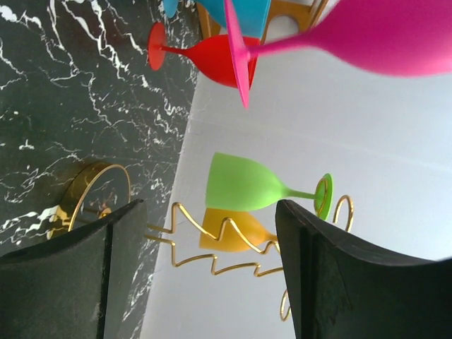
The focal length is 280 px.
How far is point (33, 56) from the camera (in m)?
0.22
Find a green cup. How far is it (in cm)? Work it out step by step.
Position in the image: (242, 185)
Edges: (207, 179), (331, 194)
Apparent size = sqrt((331 - 207)^2 + (194 - 179)^2) = 125 px
Actual size: about 16.5 cm
Distance from the camera = focal length * actual size / apparent size = 280 * 16.5 / 125 = 37.0 cm
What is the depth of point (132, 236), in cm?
12.4
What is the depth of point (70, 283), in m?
0.07
